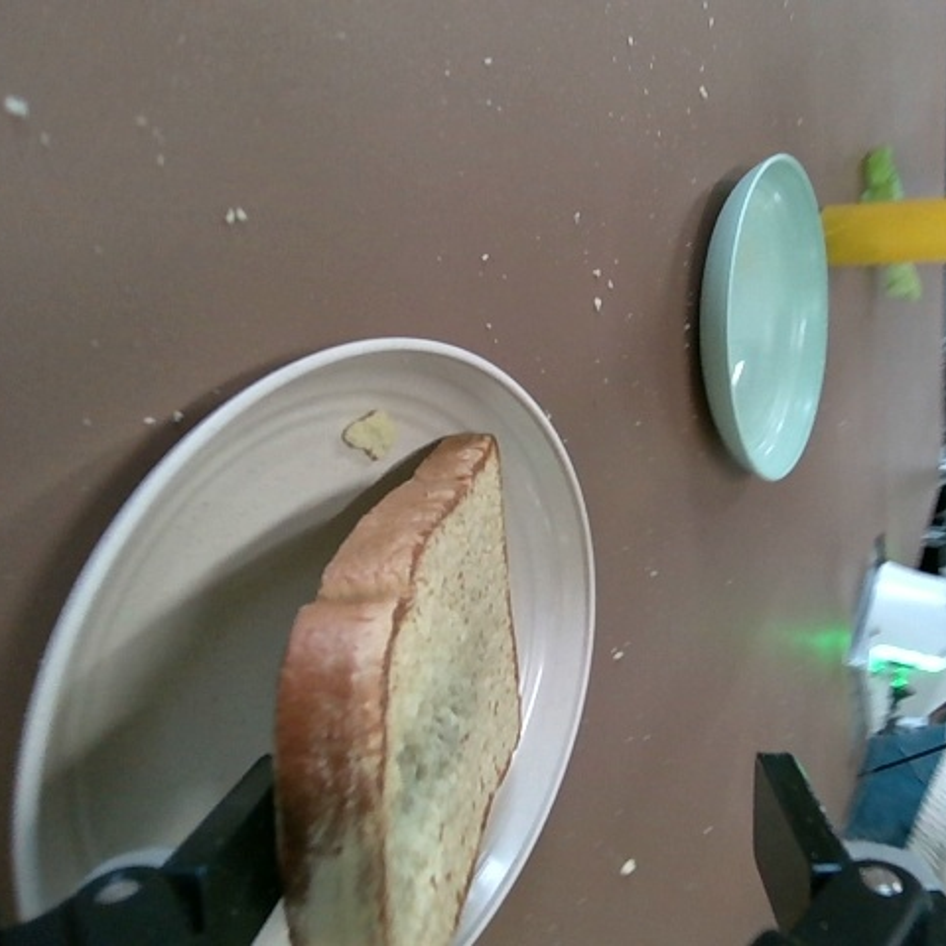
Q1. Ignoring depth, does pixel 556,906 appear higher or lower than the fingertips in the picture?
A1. Lower

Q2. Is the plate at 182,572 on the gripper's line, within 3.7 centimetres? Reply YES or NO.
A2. NO

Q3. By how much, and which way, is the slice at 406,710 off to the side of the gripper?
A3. Left: 2.3 centimetres

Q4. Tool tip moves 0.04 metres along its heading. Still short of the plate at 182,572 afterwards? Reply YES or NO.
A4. NO

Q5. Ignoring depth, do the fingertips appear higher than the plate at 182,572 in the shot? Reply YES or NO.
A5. NO

